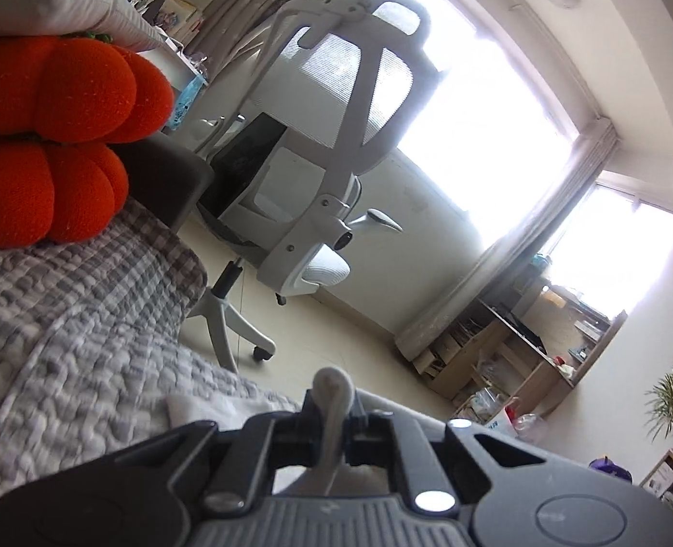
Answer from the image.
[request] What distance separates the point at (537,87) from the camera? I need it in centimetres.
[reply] Somewhere near 214 cm.
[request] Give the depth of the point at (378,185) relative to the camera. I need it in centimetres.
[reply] Close to 224 cm.
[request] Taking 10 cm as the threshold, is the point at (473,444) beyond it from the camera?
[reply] No
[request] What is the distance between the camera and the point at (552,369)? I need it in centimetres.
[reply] Around 179 cm.
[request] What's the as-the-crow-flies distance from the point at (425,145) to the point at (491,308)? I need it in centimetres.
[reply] Just about 123 cm.
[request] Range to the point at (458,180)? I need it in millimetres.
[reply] Roughly 2363 mm from the viewpoint.
